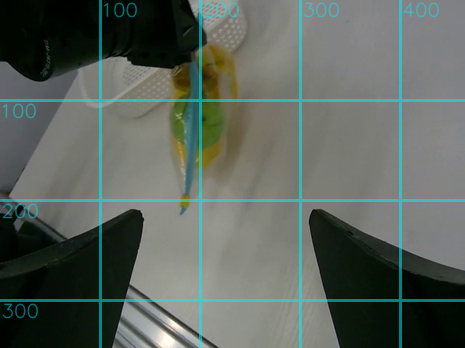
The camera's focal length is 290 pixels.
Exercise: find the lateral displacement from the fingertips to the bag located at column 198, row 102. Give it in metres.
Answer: Probably 0.032 m to the left.
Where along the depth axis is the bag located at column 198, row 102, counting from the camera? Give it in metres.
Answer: The bag located at column 198, row 102 sits about 0.311 m away.
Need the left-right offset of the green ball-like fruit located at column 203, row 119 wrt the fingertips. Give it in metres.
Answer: 0.029 m to the left.
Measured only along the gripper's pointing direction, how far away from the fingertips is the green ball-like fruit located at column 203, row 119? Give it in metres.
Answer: 0.180 m forward.
